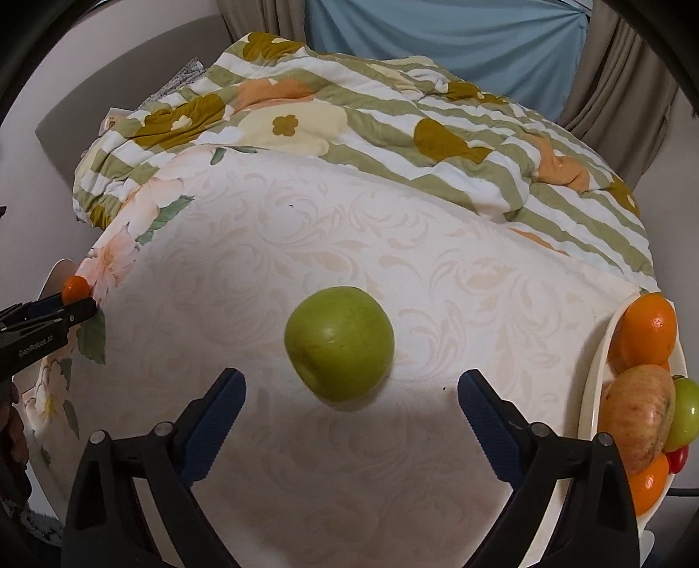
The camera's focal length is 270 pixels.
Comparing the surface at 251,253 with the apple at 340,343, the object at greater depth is the surface at 251,253.
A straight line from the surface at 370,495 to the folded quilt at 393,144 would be 59.2 centimetres long.
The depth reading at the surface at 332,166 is 22.4 centimetres.
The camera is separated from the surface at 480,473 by 11.5 centimetres.
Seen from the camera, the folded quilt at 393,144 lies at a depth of 50.5 centimetres.
